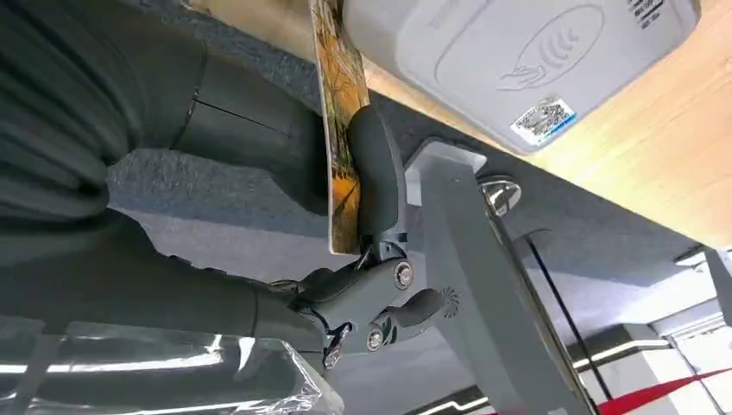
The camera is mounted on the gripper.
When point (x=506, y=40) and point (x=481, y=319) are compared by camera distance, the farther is point (x=481, y=319).
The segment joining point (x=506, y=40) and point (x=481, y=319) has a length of 0.938m.
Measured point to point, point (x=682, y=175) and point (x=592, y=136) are 0.127m apart.
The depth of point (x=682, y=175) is 0.294m.
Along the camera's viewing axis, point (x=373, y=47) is 0.150m out.
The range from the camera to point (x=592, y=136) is 0.232m.
